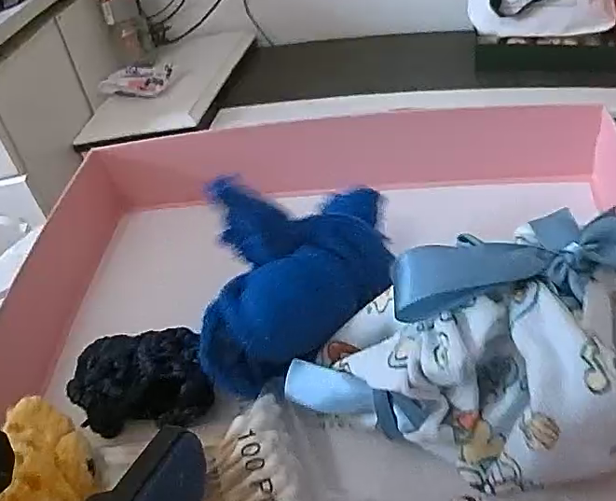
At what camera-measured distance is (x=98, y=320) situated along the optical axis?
0.31 meters

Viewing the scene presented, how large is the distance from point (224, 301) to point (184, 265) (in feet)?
0.34

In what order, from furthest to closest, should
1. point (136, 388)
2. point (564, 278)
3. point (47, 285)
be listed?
point (47, 285)
point (136, 388)
point (564, 278)

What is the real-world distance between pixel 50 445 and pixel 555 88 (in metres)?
1.08

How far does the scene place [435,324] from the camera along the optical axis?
0.18 metres

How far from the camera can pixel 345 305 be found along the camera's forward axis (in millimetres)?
227

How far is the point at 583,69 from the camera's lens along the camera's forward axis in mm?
1062

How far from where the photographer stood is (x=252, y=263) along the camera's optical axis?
237mm

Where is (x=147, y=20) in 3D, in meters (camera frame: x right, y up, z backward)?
(-0.456, 0.613, -1.433)

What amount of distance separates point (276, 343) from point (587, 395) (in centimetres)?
12.1

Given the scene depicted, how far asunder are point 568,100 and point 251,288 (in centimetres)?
97.0

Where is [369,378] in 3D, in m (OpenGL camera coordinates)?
(0.021, -0.045, -0.200)

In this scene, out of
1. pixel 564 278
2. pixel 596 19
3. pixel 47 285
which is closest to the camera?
pixel 564 278

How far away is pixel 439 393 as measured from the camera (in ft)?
0.61

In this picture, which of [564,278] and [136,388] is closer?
[564,278]

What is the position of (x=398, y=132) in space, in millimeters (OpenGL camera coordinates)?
(48, 65, -309)

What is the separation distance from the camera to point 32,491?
172 millimetres

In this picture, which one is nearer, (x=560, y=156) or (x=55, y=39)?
(x=560, y=156)

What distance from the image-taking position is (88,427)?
230 mm

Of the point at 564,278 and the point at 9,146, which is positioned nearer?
the point at 564,278

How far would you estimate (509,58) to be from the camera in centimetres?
109.2

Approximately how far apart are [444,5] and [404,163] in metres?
1.13

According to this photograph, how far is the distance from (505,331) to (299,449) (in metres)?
0.09
